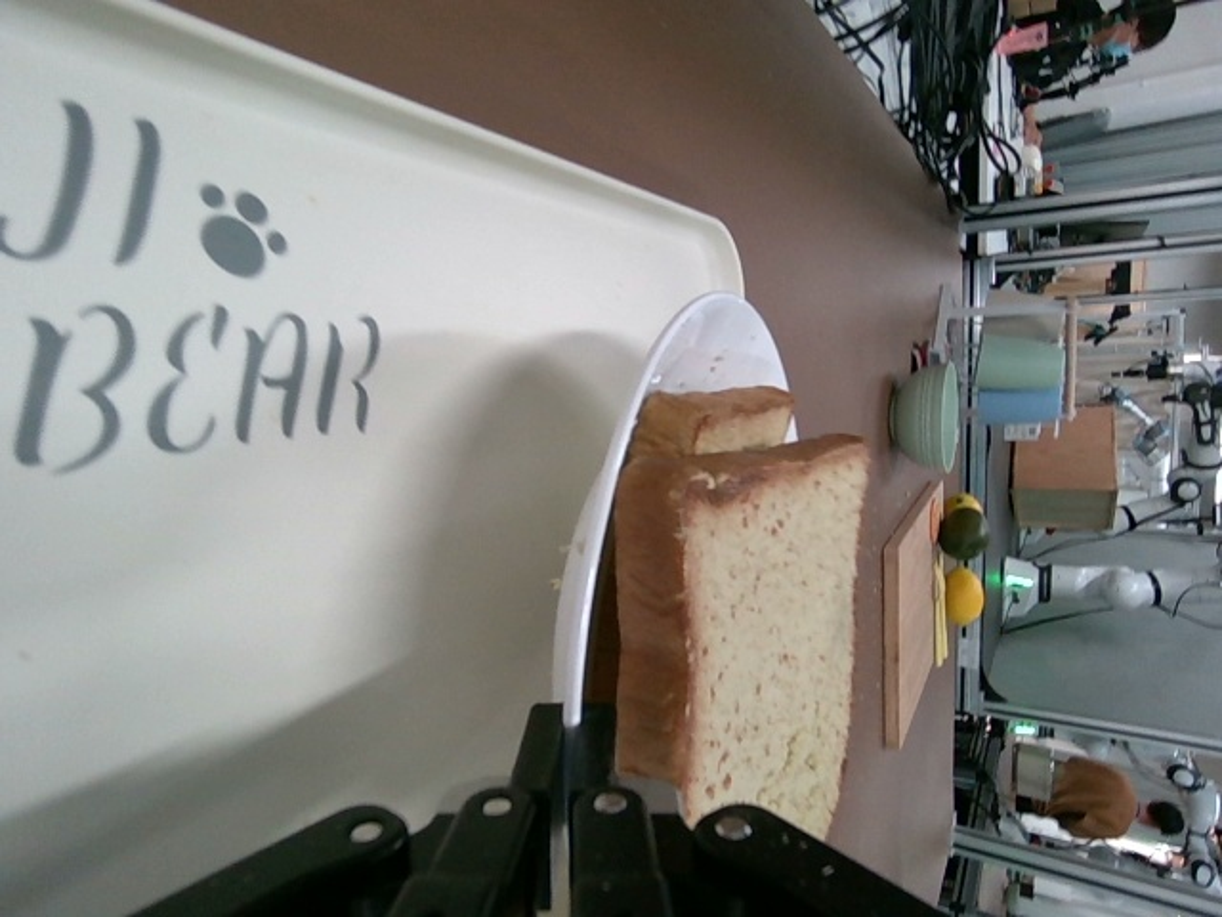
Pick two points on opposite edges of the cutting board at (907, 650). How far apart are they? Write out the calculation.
Real size: about 27.8 cm
Opposite edges: (903, 740), (914, 502)
Apparent size = sqrt((914 - 903)^2 + (740 - 502)^2) = 238 px
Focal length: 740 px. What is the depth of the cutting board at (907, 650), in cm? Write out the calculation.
Distance from the camera = focal length * real size / apparent size = 740 * 27.8 / 238 = 86.4 cm
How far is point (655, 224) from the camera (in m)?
0.323
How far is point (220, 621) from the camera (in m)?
0.160
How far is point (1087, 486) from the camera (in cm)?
254.6
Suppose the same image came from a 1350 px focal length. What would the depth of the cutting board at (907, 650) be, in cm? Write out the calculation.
Distance from the camera = focal length * real size / apparent size = 1350 * 27.8 / 238 = 157.7 cm
